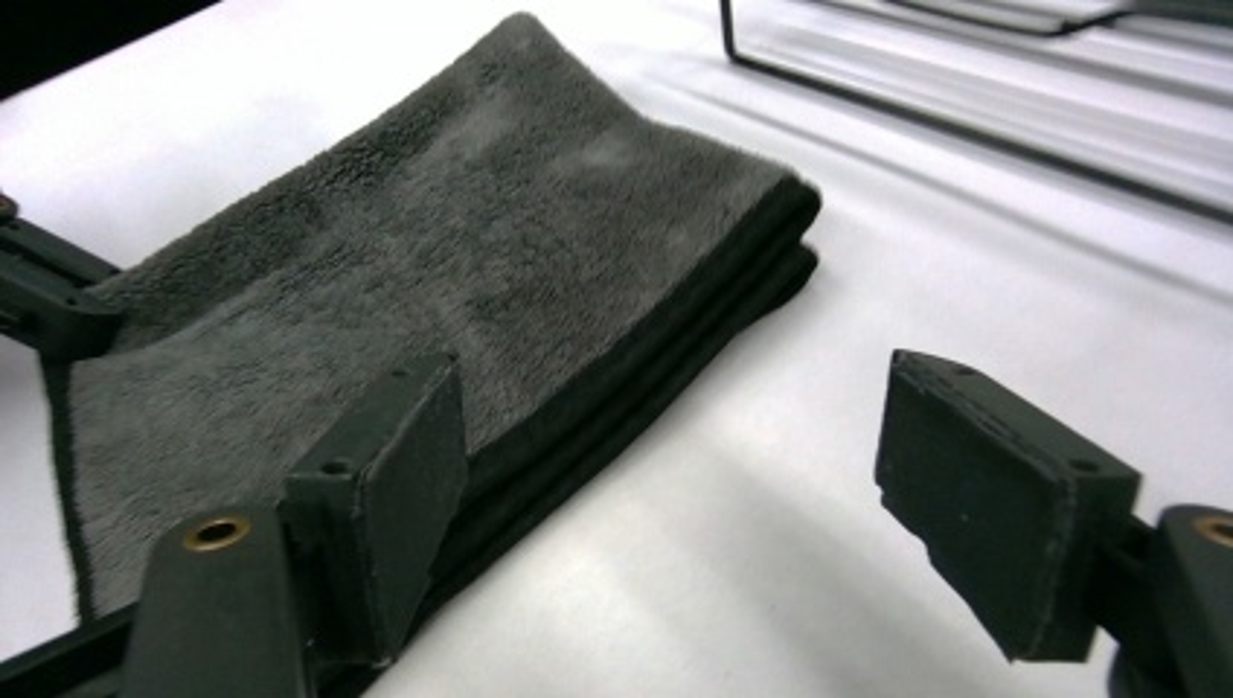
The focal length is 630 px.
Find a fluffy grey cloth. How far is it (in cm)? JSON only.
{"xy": [519, 231], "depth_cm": 18.9}
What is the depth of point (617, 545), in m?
0.145
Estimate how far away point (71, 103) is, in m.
0.378
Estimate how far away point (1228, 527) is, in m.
0.061
